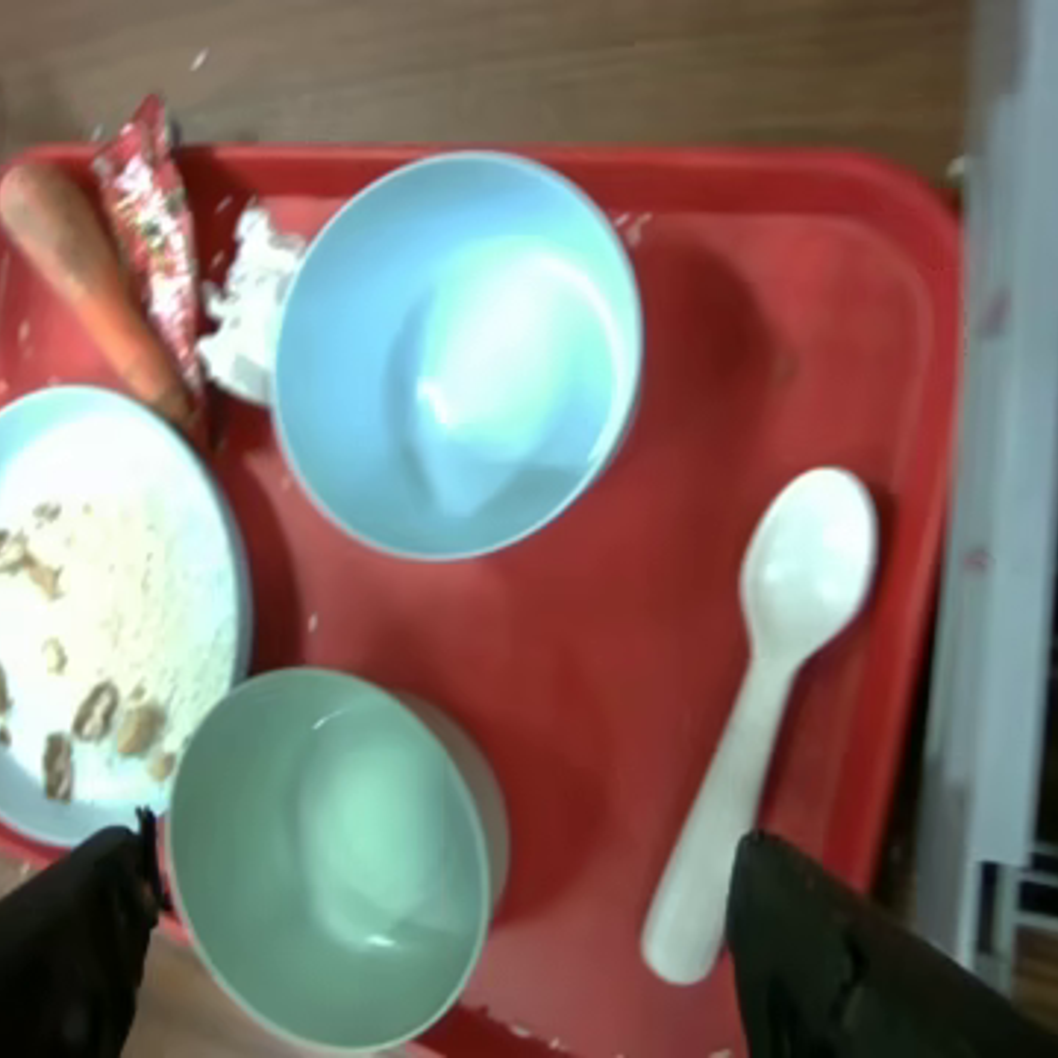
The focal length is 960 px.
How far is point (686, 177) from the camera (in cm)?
28.3
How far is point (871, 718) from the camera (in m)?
0.257
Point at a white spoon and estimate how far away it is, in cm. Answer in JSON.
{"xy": [809, 559], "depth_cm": 26.5}
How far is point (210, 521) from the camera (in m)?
0.346
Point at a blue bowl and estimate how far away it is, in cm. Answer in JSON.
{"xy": [462, 312], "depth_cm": 32.4}
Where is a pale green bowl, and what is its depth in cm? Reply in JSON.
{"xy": [339, 812], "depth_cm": 34.1}
